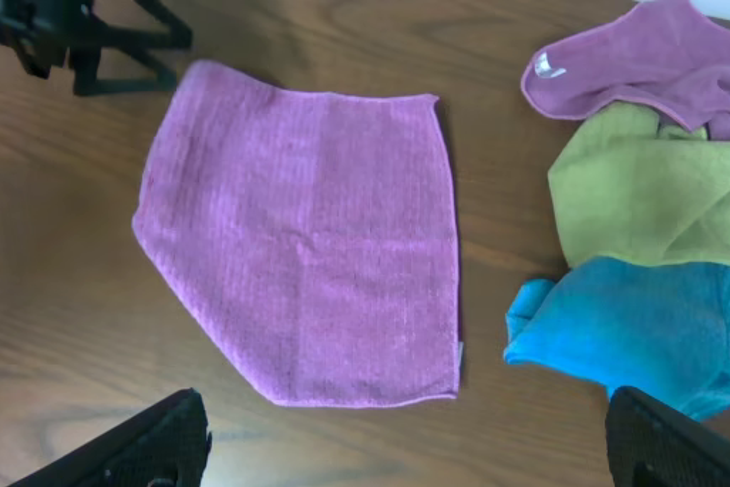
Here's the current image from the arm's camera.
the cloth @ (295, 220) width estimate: 11.1 in
